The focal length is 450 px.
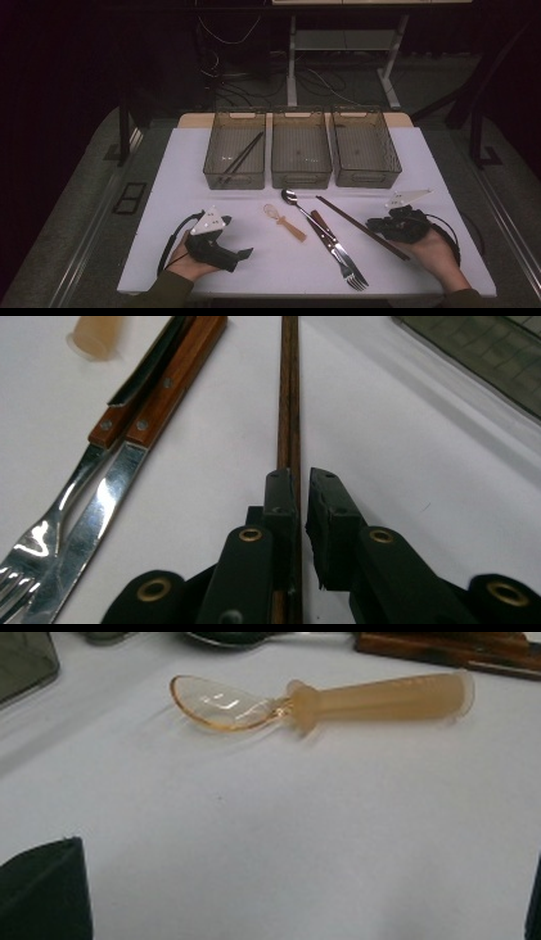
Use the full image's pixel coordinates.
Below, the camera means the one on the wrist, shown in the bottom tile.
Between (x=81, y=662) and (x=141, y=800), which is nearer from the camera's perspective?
(x=141, y=800)

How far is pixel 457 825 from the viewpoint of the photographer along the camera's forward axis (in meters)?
0.168

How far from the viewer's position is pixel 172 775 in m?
0.171

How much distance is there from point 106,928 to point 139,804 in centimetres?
4.7

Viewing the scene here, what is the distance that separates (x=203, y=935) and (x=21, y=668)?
0.133m

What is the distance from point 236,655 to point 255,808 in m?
0.095

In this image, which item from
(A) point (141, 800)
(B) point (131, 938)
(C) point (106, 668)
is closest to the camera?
(B) point (131, 938)

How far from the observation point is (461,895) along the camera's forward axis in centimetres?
14.8

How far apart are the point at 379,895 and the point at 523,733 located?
0.386ft

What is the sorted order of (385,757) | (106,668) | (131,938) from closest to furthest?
(131,938), (385,757), (106,668)

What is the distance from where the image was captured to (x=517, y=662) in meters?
0.229

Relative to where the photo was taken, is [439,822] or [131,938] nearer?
[131,938]

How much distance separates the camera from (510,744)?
0.663ft

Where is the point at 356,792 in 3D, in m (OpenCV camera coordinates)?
(0.033, 0.003, 0.174)

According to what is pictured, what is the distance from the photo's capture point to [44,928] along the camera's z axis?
0.069m

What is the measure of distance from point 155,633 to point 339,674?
0.309ft

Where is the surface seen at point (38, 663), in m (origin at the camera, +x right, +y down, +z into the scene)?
(-0.097, -0.051, 0.190)

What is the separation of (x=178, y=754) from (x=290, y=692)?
5.5 centimetres

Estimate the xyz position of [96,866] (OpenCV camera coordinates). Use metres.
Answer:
(-0.056, 0.026, 0.142)

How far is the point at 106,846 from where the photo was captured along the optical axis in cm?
14.8

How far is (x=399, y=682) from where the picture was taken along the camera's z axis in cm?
20.0

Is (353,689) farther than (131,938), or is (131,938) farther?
(353,689)

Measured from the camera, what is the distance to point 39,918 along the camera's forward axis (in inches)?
2.66
